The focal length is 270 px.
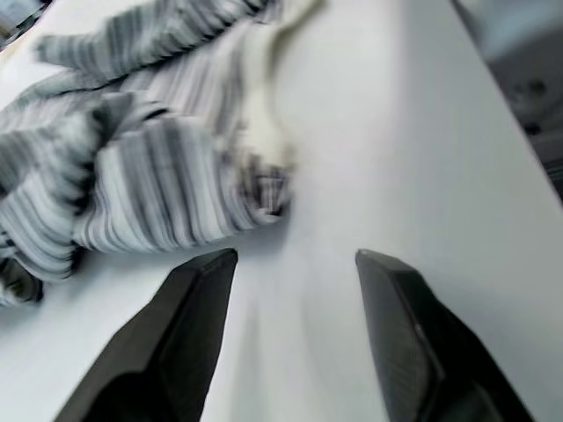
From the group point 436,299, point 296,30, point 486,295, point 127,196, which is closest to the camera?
point 436,299

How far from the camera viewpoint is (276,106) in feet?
0.530

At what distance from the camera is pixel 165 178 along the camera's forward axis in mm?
124

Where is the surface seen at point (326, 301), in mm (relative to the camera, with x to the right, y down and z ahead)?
(16, 30, 111)

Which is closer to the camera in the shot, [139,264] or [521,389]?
[521,389]

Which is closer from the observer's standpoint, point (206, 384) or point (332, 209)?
point (206, 384)

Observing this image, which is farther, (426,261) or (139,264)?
(139,264)

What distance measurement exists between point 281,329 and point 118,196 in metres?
0.099

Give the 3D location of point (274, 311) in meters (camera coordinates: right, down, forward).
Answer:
(-0.006, 0.037, 0.118)

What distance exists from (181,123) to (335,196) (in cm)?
7.8

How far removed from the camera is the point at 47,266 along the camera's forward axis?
16.2cm

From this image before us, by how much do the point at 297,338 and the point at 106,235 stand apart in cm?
10.9

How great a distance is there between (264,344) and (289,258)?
0.039m

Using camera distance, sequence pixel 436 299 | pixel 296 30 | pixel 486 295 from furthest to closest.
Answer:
pixel 296 30
pixel 486 295
pixel 436 299

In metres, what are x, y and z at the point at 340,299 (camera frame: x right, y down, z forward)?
(0.022, 0.029, 0.109)

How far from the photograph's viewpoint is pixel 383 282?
2.96 inches

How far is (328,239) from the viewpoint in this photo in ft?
0.399

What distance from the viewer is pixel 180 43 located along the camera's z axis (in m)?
0.230

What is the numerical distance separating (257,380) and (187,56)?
0.256 m

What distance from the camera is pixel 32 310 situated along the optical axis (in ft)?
0.601

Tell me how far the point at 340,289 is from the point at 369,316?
15 millimetres

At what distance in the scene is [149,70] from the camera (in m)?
0.248

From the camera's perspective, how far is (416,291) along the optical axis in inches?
2.62
